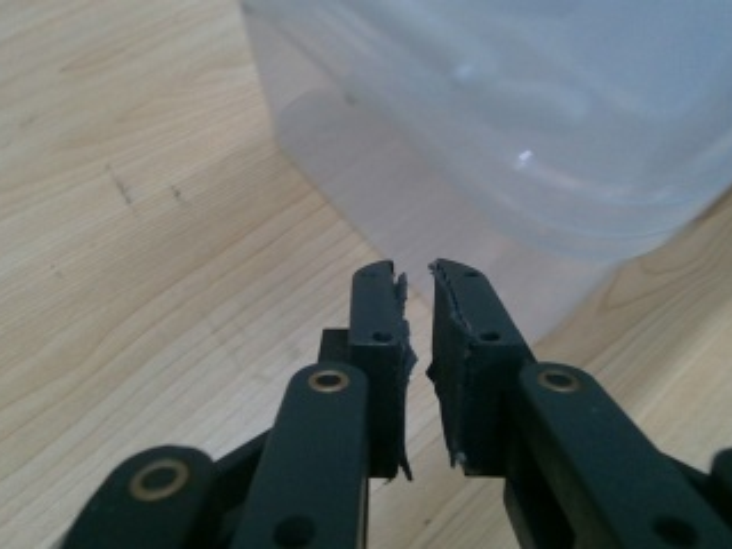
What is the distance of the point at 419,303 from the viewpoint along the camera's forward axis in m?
0.22

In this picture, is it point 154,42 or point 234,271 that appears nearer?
point 234,271

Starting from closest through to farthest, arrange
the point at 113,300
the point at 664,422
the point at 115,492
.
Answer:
the point at 115,492
the point at 664,422
the point at 113,300

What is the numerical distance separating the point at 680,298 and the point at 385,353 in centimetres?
19.0

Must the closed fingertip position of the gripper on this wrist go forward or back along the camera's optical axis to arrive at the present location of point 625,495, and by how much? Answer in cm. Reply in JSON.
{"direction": "back", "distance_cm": 6.2}

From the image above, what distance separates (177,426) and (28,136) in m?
0.18

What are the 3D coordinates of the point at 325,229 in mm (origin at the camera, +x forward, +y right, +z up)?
(231, -19, 21)

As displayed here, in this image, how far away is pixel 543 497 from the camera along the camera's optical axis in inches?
2.72

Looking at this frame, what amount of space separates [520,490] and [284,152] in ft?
0.69

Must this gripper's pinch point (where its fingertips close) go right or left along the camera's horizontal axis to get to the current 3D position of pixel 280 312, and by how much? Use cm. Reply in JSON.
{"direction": "left", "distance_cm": 4.6}

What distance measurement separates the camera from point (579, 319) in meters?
0.21

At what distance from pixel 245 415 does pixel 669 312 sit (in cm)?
18.3

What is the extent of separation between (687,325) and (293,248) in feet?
0.57

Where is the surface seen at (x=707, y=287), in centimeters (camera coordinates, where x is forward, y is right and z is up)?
(21.8, 15.1, -0.6)

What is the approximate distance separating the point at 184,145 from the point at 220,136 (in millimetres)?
19

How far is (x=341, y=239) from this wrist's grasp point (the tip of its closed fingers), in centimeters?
12.0

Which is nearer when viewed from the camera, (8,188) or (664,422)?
(664,422)

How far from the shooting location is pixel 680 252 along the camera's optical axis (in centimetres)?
22.6

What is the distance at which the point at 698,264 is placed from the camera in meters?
0.22

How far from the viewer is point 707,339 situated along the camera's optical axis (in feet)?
0.68

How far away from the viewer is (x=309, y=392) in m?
0.07

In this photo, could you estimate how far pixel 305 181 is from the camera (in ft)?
0.80

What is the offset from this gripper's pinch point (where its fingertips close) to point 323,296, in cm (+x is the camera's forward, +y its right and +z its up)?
(10.2, -2.8, -0.2)

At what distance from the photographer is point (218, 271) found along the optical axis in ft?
0.73

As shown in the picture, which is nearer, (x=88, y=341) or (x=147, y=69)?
(x=88, y=341)

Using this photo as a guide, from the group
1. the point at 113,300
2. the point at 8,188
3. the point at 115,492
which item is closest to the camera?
the point at 115,492

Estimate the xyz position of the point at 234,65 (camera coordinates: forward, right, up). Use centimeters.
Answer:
(28.1, -7.5, 11.9)
